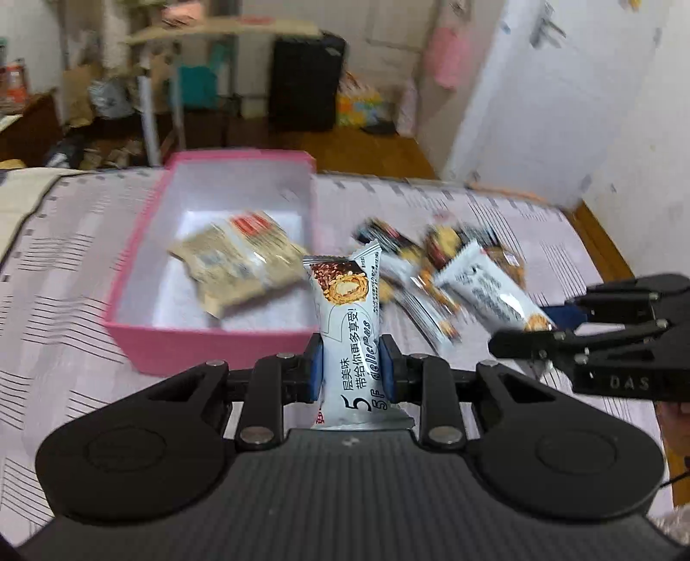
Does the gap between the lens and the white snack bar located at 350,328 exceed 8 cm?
yes
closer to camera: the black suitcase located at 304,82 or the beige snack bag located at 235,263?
the beige snack bag
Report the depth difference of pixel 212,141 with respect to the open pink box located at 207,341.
108.3 cm
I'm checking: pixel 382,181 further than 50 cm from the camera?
yes
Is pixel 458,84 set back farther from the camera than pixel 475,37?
yes
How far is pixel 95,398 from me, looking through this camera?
25.5 cm
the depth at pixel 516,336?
15.9 cm
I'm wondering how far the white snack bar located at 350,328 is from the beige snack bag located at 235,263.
23.0 cm
